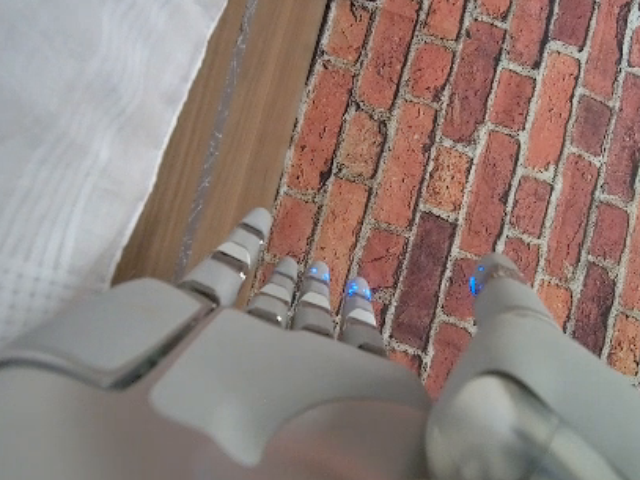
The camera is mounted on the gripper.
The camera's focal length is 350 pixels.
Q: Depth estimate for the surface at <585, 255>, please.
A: The distance from the camera to the surface at <585, 255> is 51.3 centimeters.
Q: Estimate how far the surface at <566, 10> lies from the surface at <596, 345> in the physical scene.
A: The surface at <596, 345> and the surface at <566, 10> sit about 49.7 centimeters from each other.
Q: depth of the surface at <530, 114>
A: Looking through the camera, the surface at <530, 114> is about 52.6 centimeters away.
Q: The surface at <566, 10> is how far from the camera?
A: The distance between the camera and the surface at <566, 10> comes out to 54.0 centimeters.
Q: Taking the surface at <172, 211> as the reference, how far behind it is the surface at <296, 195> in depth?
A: The extra depth of the surface at <296, 195> over the surface at <172, 211> is 29.7 centimeters.
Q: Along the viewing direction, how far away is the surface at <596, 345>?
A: From where the picture was taken, the surface at <596, 345> is about 50.3 centimeters away.
